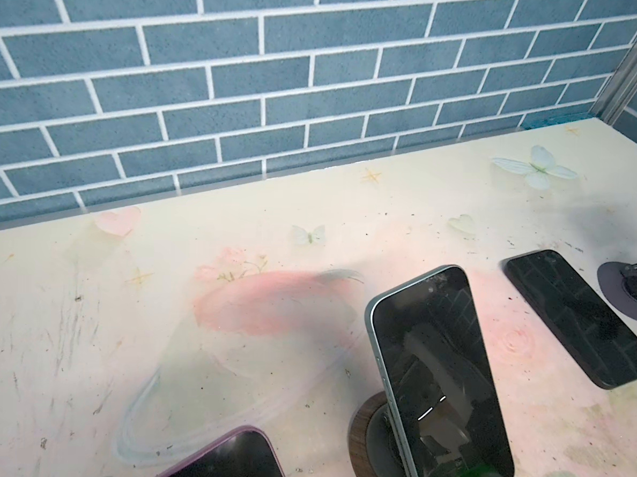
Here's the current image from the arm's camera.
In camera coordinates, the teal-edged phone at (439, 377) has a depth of 21.5 centimetres.
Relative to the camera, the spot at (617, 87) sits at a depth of 69.2 centimetres.
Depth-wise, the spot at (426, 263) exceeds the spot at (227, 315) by 7.2 centimetres.
